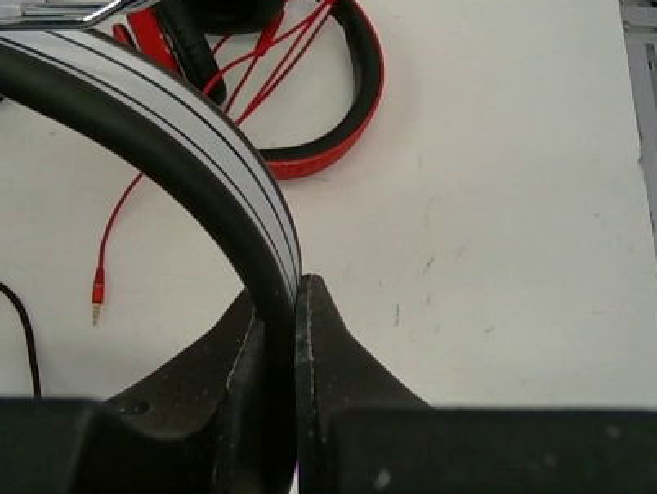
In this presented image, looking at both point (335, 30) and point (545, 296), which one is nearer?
point (545, 296)

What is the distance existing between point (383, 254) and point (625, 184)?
19.5cm

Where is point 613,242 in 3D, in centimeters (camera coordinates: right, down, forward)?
(20.6, -0.3, 46.6)

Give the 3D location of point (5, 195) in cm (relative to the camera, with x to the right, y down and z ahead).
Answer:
(-22.8, -3.6, 44.3)

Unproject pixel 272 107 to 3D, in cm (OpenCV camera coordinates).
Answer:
(-4.3, -10.5, 47.8)

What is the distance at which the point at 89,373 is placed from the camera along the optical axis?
0.409 metres

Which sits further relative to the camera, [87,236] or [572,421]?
[87,236]

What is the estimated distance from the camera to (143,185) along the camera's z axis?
453 mm

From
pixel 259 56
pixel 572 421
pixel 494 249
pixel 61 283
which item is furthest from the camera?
pixel 259 56

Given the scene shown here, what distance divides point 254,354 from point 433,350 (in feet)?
1.142

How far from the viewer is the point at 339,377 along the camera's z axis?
3.47 inches

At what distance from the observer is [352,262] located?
44.6 centimetres

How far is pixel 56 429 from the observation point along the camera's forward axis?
0.034m

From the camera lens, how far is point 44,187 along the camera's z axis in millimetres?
447

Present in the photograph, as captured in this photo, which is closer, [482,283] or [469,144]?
[482,283]

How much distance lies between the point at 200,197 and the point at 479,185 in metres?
0.396

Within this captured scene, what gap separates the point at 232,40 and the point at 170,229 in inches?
6.35

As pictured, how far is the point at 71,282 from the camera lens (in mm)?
427

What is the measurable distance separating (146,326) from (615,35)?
438mm

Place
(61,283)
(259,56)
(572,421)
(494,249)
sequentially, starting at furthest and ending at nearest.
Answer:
(259,56), (494,249), (61,283), (572,421)

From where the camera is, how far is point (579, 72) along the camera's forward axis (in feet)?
1.679

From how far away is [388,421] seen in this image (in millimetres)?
34

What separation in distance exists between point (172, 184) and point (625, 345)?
0.417 metres
